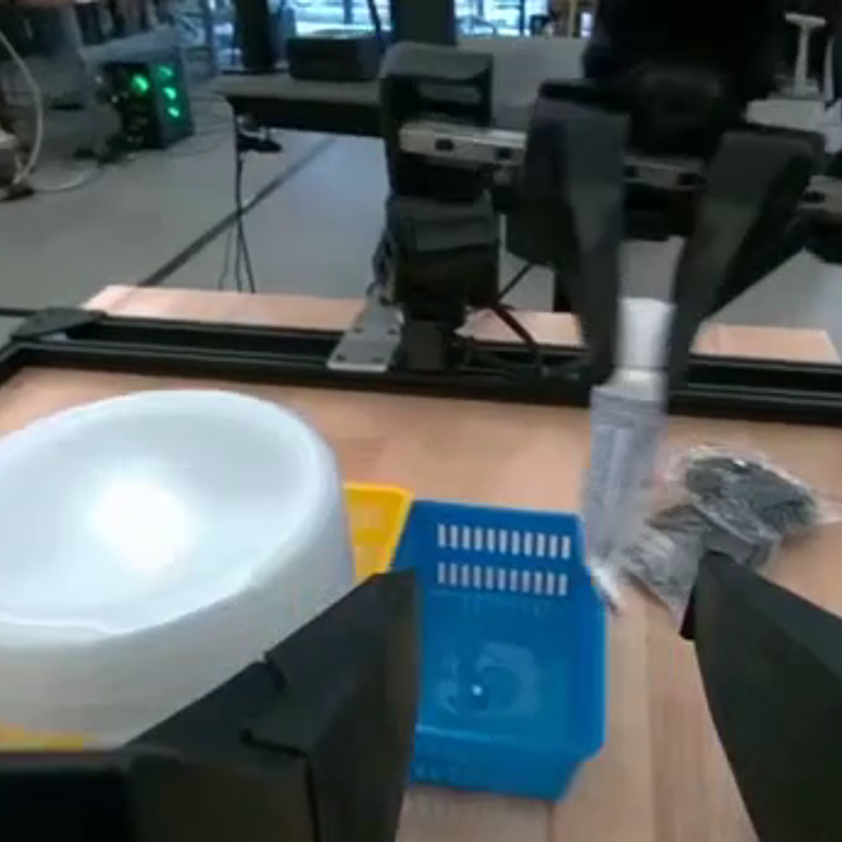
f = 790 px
how far forward along the approach axis is the white canister seen at (133, 550) relative to the finger tips
Use inches.
2.6
Could you work out how far sideways the hand needs to shift to line up with the white canister seen at (133, 550) (inches)? Count right as positive.
-3.5
